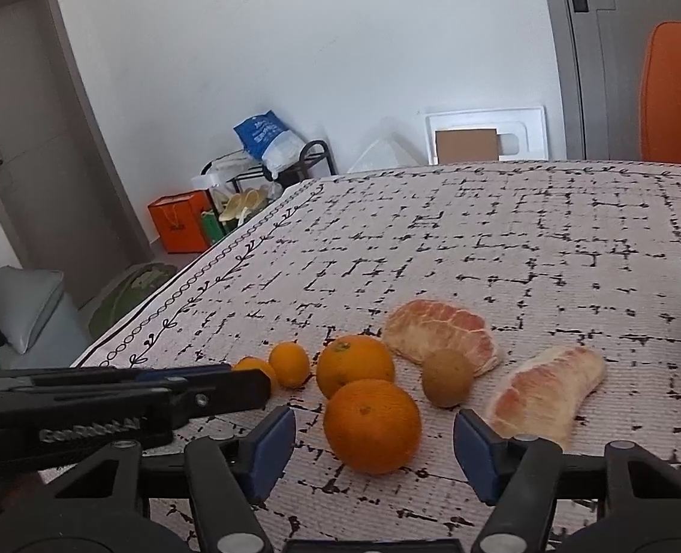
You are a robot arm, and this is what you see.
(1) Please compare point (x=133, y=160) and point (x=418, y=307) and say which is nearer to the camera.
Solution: point (x=418, y=307)
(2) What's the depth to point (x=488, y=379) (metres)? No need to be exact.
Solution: 0.21
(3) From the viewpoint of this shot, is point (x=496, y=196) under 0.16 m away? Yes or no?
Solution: no
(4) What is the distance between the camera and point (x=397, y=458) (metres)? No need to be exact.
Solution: 0.17
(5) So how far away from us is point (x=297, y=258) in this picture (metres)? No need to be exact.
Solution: 0.38
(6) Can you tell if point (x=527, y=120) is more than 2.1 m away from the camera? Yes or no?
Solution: no
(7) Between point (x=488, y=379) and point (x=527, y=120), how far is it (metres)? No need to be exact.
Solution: 1.50
